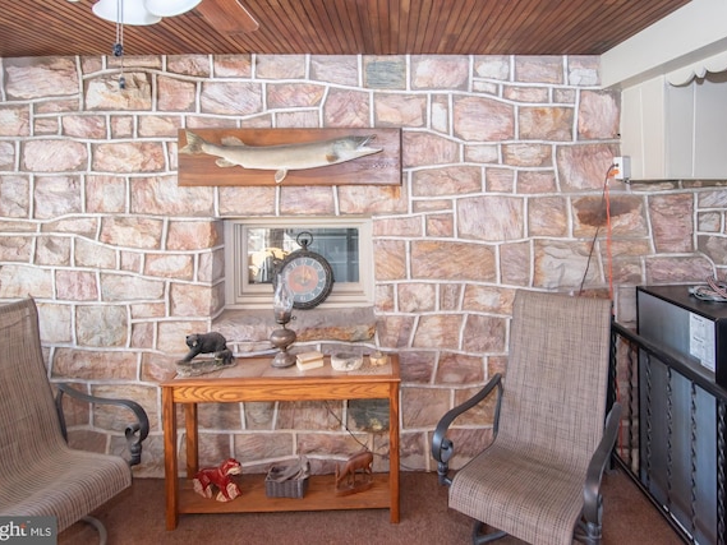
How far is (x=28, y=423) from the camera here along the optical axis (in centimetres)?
231

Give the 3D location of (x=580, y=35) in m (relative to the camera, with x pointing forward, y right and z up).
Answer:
(2.39, 1.01, 1.10)

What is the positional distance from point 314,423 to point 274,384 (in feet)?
1.93

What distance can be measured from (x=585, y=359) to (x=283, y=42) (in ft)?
6.69

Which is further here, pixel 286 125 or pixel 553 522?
pixel 286 125

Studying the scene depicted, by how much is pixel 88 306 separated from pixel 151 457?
88cm

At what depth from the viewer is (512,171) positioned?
2742 millimetres

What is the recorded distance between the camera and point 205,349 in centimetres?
249

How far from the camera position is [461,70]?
2724mm

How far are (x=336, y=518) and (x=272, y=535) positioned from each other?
30cm

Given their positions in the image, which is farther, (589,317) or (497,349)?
(497,349)

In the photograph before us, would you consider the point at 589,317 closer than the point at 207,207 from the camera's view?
Yes

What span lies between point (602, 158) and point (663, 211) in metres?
0.44

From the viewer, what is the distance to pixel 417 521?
2.41m

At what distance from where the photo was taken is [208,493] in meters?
2.53

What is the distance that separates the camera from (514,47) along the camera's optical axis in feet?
8.51

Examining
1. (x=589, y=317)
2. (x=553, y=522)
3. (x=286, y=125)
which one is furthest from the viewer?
(x=286, y=125)

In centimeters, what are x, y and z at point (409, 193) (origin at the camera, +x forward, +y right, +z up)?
(275, 24, 42)

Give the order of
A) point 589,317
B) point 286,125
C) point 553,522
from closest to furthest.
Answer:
1. point 553,522
2. point 589,317
3. point 286,125

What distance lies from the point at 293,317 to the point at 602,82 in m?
2.04

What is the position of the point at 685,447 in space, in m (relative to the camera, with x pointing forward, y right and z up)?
(2.30, 1.44, -0.78)

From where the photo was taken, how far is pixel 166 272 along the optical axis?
2.78m

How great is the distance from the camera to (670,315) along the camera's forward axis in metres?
2.42
